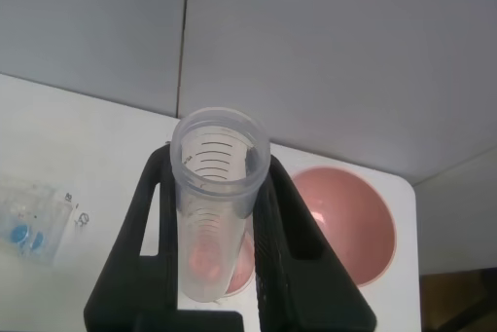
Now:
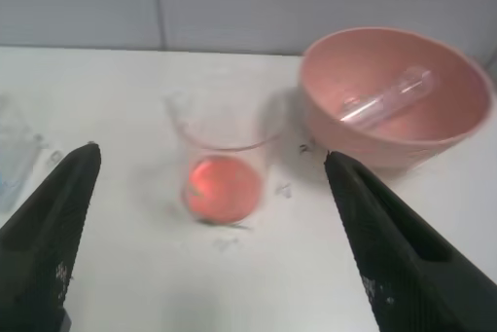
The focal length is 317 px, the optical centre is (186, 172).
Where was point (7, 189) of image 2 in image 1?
[46, 245]
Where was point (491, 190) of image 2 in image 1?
[385, 295]
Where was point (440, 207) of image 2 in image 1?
hidden
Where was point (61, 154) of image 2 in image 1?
[88, 217]
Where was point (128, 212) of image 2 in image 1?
hidden
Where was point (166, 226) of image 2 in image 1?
hidden
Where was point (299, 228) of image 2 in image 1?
[253, 308]
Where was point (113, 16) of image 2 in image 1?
[137, 88]
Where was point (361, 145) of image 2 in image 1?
hidden
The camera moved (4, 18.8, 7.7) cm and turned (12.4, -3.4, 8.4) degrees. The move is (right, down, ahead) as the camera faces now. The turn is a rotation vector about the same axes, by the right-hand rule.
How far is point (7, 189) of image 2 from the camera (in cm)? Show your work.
Match in image 1: (46, 245)
Lens distortion: small
Corrected for the turn = (46, 245) rotated by (-12.4, 3.4, -8.4) degrees = (75, 340)
Parallax in y = 340 − 189 = 151 px
Pixels from centre = 340 − 172 = 168 px
Depth = (focal length × move down − pixels from centre × move ahead) / parallax = (317 × 18.8 − 168 × 7.7) / 151 = (5959.6 − 1293.6) / 151 = 4666 / 151 = 30.9 cm
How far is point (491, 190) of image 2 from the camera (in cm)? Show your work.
Match in image 1: (385, 295)
Lens distortion: small
Corrected for the turn = (385, 295) rotated by (-12.4, 3.4, -8.4) degrees = (461, 352)
Parallax in y = 352 − 190 = 162 px
Pixels from centre = 352 − 172 = 180 px
Depth = (focal length × move down − pixels from centre × move ahead) / parallax = (317 × 18.8 − 180 × 7.7) / 162 = (5959.6 − 1386) / 162 = 4573.6 / 162 = 28.2 cm
